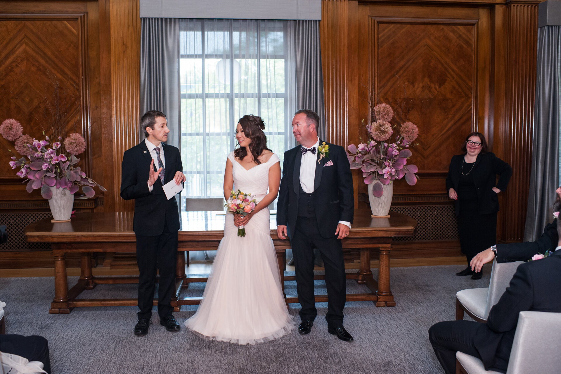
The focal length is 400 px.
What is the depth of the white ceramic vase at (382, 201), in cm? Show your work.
Endpoints: (379, 181), (379, 217)
Real span ≈ 38.0 cm
Span in the image = 217 − 181 = 36 px
Depth = focal length × real span / span in the image = 400 × 38.0 / 36 = 422.2 cm
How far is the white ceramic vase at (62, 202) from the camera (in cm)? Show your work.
Endpoints: (61, 187), (61, 221)
Real span ≈ 34.9 cm
Span in the image = 221 − 187 = 34 px
Depth = focal length × real span / span in the image = 400 × 34.9 / 34 = 410.6 cm
